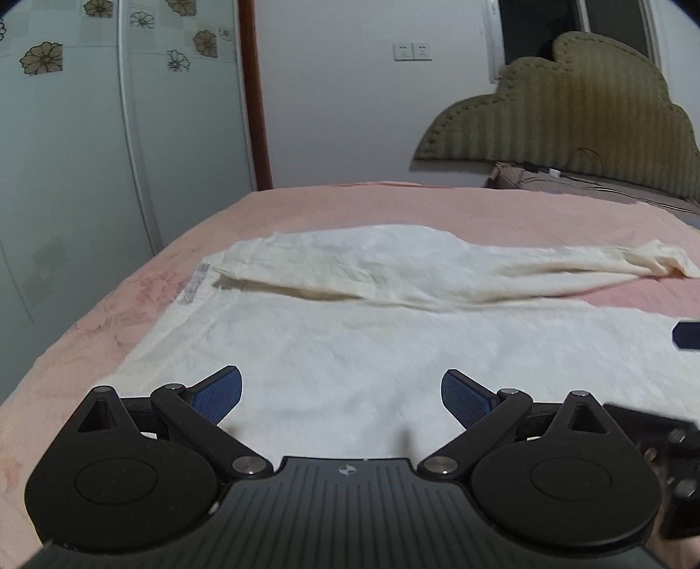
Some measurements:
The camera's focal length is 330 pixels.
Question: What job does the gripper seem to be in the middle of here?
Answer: Handling or folding white cloth

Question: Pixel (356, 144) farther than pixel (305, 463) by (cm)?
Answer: 146.9

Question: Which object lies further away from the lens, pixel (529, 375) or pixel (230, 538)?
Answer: pixel (529, 375)

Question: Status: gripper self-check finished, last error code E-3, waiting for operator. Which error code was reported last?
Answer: E-3

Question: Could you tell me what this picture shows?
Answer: A black two-fingered gripper faces a white cloth spread on a pink-covered surface, in a room with pale sliding doors and an olive headboard.

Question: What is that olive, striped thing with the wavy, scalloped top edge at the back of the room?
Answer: A padded headboard

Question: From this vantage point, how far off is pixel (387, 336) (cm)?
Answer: 29.6

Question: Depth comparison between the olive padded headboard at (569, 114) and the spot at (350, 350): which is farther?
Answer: olive padded headboard

